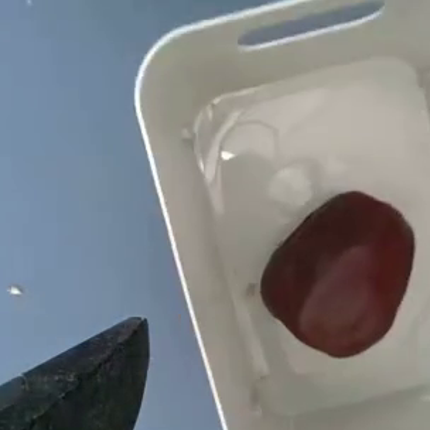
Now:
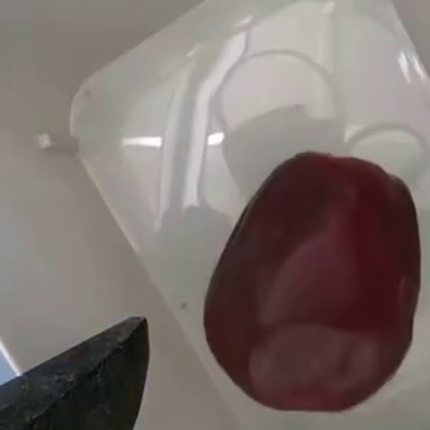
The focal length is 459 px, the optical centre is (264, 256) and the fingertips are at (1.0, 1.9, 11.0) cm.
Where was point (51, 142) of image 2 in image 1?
[188, 135]
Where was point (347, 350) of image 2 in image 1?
[360, 317]
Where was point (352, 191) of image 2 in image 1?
[384, 224]
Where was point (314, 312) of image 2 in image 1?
[348, 289]
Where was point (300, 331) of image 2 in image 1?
[337, 299]
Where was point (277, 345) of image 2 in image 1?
[320, 305]
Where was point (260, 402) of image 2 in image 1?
[299, 339]
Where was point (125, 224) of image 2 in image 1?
[217, 199]
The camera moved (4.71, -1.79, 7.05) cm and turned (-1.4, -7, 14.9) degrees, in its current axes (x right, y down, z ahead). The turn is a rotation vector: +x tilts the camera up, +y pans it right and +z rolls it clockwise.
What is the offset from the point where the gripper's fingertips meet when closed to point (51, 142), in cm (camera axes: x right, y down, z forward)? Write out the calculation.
In image 1: (188, 135)
Lens distortion: small
Corrected for the turn = (188, 135) rotated by (1.4, 7, -14.9) degrees = (214, 141)
Disparity in x = 214 - 51 = 163 px
Pixels from centre = 214 - 264 = -50 px
Depth = (focal length * move right - pixels from centre * move ahead) / disparity = (459 * 4.71 - (-50) * 7.05) / 163 = (2161.89 - (-352.5)) / 163 = 2514.39 / 163 = 15.4 cm
Right of the camera = (x - centre x) * depth / focal length = (51 - 264) * 15.4 / 459 = -7.1 cm
Down from the camera = (y - centre y) * depth / focal length = (142 - 256) * 15.4 / 459 = -3.8 cm
Offset = (right, down, depth) - fingertips = (-7.1, -3.8, 15.4) - (1.0, 1.9, 11.0) = (-8.1, -5.7, 4.4) cm
Is that point where the fingertips would close? no
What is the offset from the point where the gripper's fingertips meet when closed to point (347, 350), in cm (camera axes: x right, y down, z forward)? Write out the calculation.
In image 1: (360, 317)
Lens distortion: small
Corrected for the turn = (360, 317) rotated by (1.4, 7, -14.9) degrees = (431, 273)
Disparity in x = 431 - 347 = 84 px
Pixels from centre = 431 - 264 = 167 px
Depth = (focal length * move right - pixels from centre * move ahead) / disparity = (459 * 4.71 - 167 * 7.05) / 84 = (2161.89 - 1177.35) / 84 = 984.54 / 84 = 11.7 cm
Right of the camera = (x - centre x) * depth / focal length = (347 - 264) * 11.7 / 459 = 2.1 cm
Down from the camera = (y - centre y) * depth / focal length = (350 - 256) * 11.7 / 459 = 2.4 cm
Offset = (right, down, depth) - fingertips = (2.1, 2.4, 11.7) - (1.0, 1.9, 11.0) = (1.1, 0.5, 0.7) cm
Is that point where the fingertips would close? maybe
